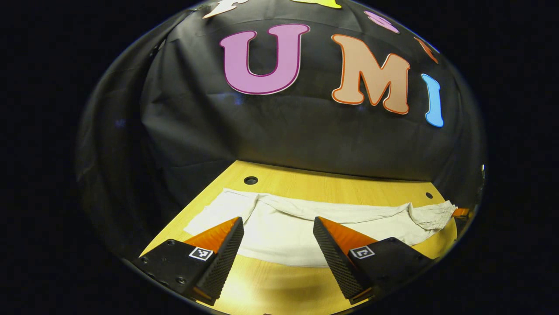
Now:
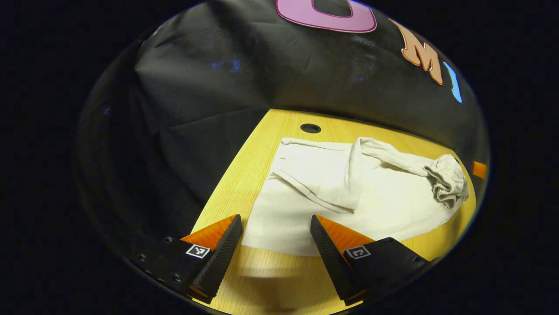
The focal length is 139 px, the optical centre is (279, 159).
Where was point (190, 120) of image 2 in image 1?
[182, 165]
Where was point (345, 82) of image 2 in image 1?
[281, 140]
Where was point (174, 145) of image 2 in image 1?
[172, 178]
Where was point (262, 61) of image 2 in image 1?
[223, 127]
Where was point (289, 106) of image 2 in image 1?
[246, 159]
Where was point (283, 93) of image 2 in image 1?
[240, 150]
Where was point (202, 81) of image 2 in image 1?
[187, 139]
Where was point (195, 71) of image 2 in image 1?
[183, 132]
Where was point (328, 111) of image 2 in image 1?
[274, 163]
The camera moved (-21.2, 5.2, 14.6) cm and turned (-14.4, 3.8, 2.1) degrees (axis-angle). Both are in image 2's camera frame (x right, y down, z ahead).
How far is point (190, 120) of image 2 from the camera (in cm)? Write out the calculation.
Match in image 1: (182, 165)
Lens distortion: too large to triangulate
Estimated depth ~ 35.9 cm
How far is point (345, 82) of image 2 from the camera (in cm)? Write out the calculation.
Match in image 1: (281, 140)
Lens distortion: too large to triangulate
Estimated depth ~ 30.3 cm
